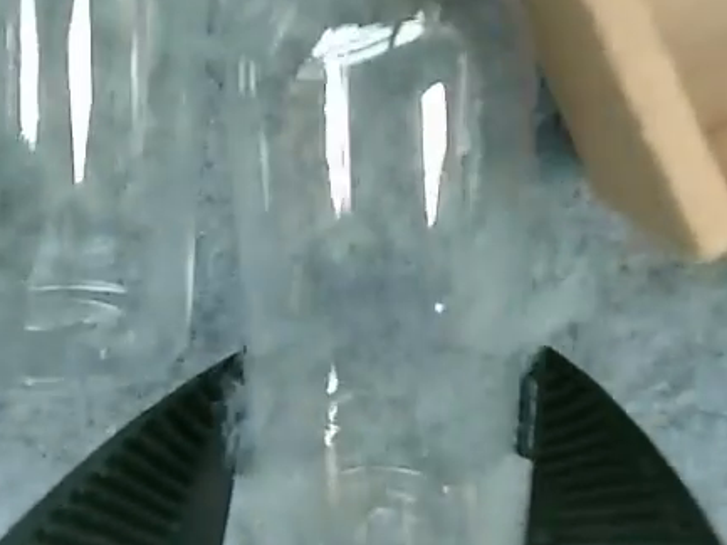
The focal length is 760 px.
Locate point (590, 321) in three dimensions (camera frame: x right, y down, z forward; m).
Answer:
(0.039, 0.008, 0.134)

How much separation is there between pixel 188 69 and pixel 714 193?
77mm

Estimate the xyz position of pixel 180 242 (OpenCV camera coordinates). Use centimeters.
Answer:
(-3.1, -0.5, 12.8)

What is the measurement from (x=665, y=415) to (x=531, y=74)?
68 millimetres

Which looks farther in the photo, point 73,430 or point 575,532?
point 73,430

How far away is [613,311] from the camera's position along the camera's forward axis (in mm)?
134

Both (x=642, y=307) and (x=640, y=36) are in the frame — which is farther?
(x=642, y=307)

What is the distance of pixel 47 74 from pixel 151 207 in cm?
2.7

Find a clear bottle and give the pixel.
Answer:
[371, 114]

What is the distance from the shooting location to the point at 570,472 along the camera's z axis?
9.9 centimetres

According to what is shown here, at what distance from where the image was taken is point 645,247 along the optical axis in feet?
0.426

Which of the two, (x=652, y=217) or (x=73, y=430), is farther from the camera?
(x=73, y=430)

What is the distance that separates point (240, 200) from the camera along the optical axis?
12.4cm

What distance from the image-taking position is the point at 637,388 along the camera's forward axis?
0.139 m

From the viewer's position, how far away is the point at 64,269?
0.423 feet

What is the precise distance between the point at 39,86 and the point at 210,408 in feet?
0.192

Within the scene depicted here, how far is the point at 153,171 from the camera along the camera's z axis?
0.406 ft

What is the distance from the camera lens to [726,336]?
0.136 m
